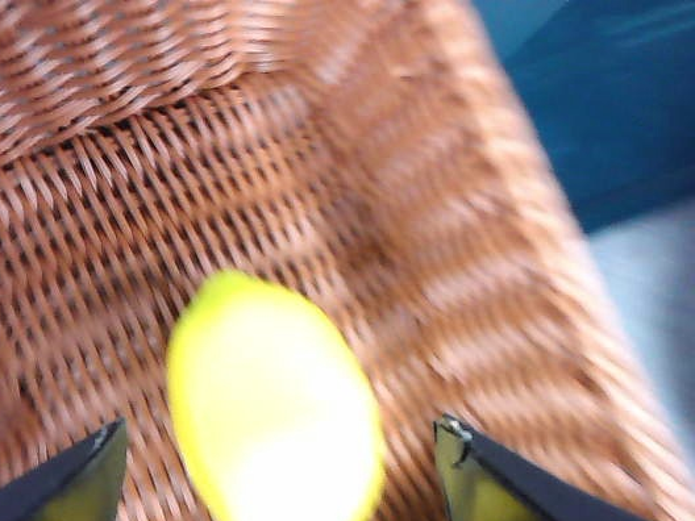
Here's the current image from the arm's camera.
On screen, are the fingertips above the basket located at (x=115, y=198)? no
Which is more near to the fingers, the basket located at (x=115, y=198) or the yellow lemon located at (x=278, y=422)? the yellow lemon
